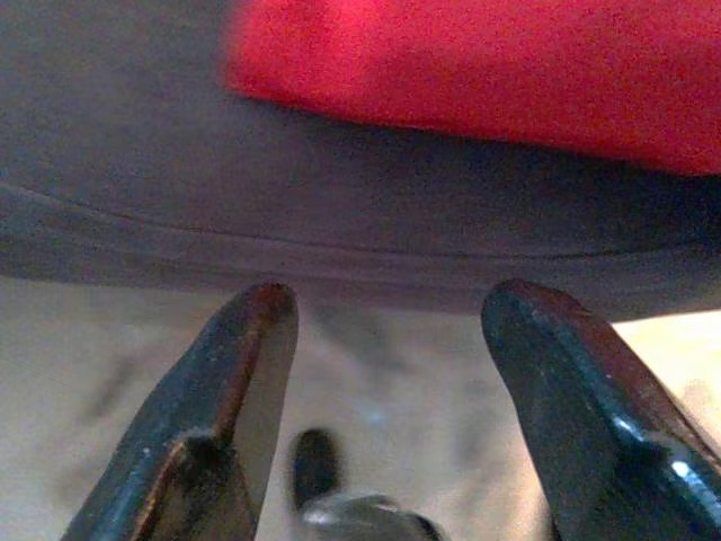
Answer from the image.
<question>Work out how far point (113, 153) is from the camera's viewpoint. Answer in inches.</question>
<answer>About 8.7 in from the camera.</answer>
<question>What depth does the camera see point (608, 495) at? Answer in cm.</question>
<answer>Maybe 6.0 cm.</answer>
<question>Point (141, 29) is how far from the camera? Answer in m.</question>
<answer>The camera is 0.210 m from point (141, 29).</answer>
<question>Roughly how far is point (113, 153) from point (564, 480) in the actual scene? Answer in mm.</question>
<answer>They're about 233 mm apart.</answer>
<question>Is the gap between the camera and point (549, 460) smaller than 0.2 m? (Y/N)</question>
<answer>Y</answer>
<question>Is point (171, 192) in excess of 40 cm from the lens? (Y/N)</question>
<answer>N</answer>
